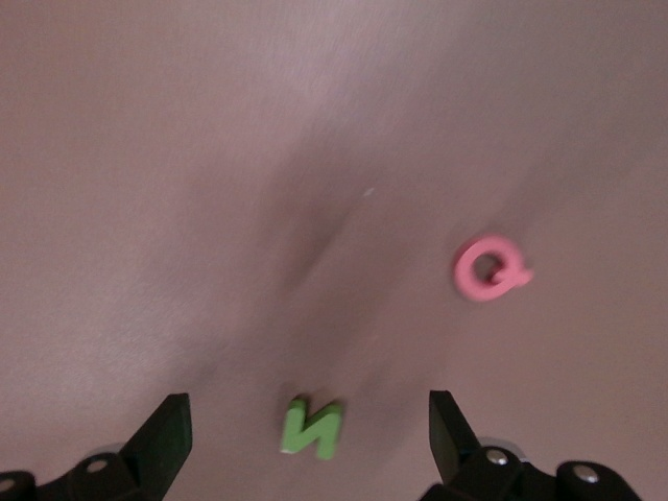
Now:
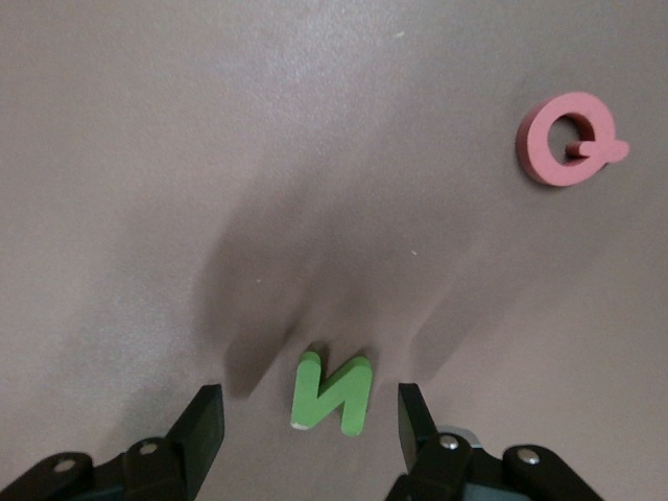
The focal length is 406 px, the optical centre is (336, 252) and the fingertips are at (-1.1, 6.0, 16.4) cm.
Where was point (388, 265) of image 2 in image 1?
[357, 343]
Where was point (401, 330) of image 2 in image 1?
[363, 388]
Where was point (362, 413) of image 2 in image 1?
[332, 446]
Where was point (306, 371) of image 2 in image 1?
[294, 414]
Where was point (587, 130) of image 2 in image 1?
[502, 263]
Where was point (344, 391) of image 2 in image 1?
[321, 429]
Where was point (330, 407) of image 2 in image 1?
[310, 439]
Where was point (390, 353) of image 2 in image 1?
[355, 404]
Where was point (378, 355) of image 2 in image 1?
[346, 405]
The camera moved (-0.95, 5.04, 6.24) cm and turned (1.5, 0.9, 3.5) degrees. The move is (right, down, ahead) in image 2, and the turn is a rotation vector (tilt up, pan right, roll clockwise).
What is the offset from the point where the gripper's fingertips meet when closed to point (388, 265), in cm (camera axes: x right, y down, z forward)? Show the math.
In image 1: (357, 343)
Lens distortion: small
Corrected for the turn = (357, 343) rotated by (-1.5, -0.9, -3.5) degrees = (357, 353)
Shift in y = 353 - 265 = 88 px
Pixels from centre = 353 - 252 = 101 px
Depth = (focal length * move down - pixels from centre * move ahead) / shift = (406 * 5.04 - 101 * 6.24) / 88 = (2046.24 - 630.24) / 88 = 1416 / 88 = 16.1 cm
Right of the camera = (x - centre x) * depth / focal length = (388 - 336) * 16.1 / 406 = 2.1 cm
Down from the camera = (y - centre y) * depth / focal length = (265 - 252) * 16.1 / 406 = 0.5 cm
From the fingertips = (right, down, depth) - fingertips = (2.1, 0.5, 16.1) - (-1.1, 6.0, 16.4) = (3.2, -5.5, -0.3) cm
If I closed now, would that point be between the fingertips? no
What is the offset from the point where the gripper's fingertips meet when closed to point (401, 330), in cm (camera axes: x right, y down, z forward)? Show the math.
In image 1: (363, 388)
Lens distortion: small
Corrected for the turn = (363, 388) rotated by (-1.5, -0.9, -3.5) degrees = (365, 398)
Shift in y = 398 - 330 = 68 px
Pixels from centre = 398 - 252 = 146 px
Depth = (focal length * move down - pixels from centre * move ahead) / shift = (406 * 5.04 - 146 * 6.24) / 68 = (2046.24 - 911.04) / 68 = 1135.2 / 68 = 16.7 cm
Right of the camera = (x - centre x) * depth / focal length = (401 - 336) * 16.7 / 406 = 2.7 cm
Down from the camera = (y - centre y) * depth / focal length = (330 - 252) * 16.7 / 406 = 3.2 cm
From the fingertips = (right, down, depth) - fingertips = (2.7, 3.2, 16.7) - (-1.1, 6.0, 16.4) = (3.8, -2.8, 0.3) cm
If I closed now, would that point be between the fingertips? no
